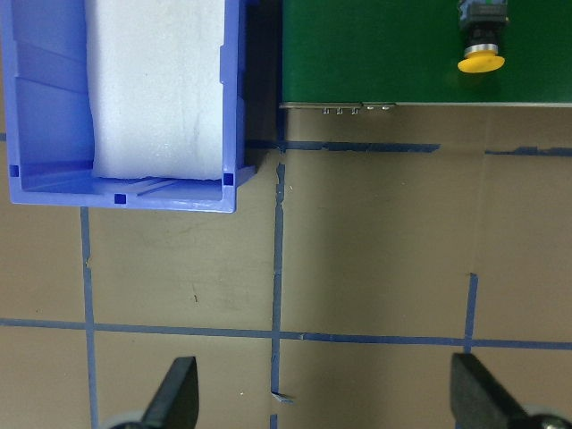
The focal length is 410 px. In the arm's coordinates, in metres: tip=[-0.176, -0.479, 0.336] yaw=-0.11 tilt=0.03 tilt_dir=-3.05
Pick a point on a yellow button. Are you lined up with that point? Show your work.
Yellow button: pixel (480, 49)
Going straight down, the gripper lands at: (309, 229)
Gap right in the image: about 0.154 m
Gap up in the image: about 0.176 m
Image right, in the arm's axes = (cos(yaw), sin(yaw)) = (cos(-0.11), sin(-0.11)) = (0.994, -0.110)
Image up, in the arm's axes = (-sin(yaw), cos(yaw)) = (0.110, 0.994)
Move = gap right * image right + gap up * image up = 0.154 * (0.994, -0.110) + 0.176 * (0.110, 0.994) = (0.172, 0.158) m
New position = tip + move = (-0.176, -0.479) + (0.172, 0.158) = (-0.004, -0.321) m
Length of the move = sqrt(0.172^2 + 0.158^2) = 0.234 m
Lined up (within 0.02 m)? 0.234 >= 0.02, so no
